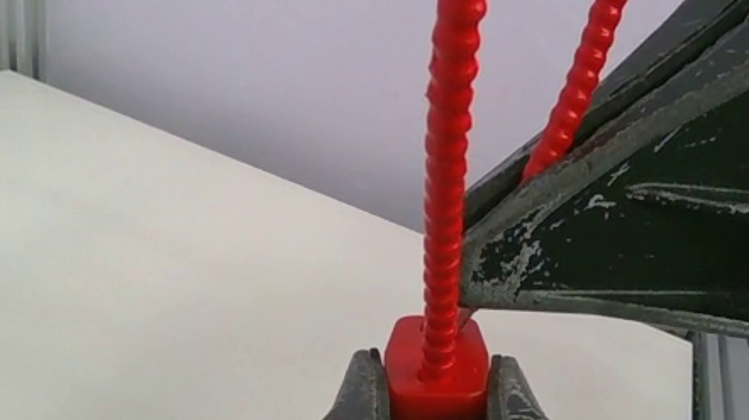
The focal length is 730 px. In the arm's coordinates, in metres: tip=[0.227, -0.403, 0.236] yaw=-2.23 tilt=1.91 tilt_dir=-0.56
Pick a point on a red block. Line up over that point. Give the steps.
Red block: at (439, 408)
Where the gripper would land: (445, 369)
Gap right in the picture ≈ -0.004 m
Gap up in the picture ≈ -0.029 m
Picture right, in the arm's axes = (cos(yaw), sin(yaw)) = (cos(-2.23), sin(-2.23)) = (-0.612, -0.790)
Picture up, in the arm's axes = (-sin(yaw), cos(yaw)) = (0.790, -0.612)
Move = gap right × picture right + gap up × picture up = -0.004 × (-0.612, -0.790) + (-0.029) × (0.790, -0.612) = (-0.020, 0.021) m
Target = tip + move = (0.227, -0.403) + (-0.020, 0.021) = (0.207, -0.382) m
Length of the move = √((-0.020)² + 0.021²) = 0.029 m
Lined up to begin with (within 0.02 m)? 0.029 ≥ 0.02, so no
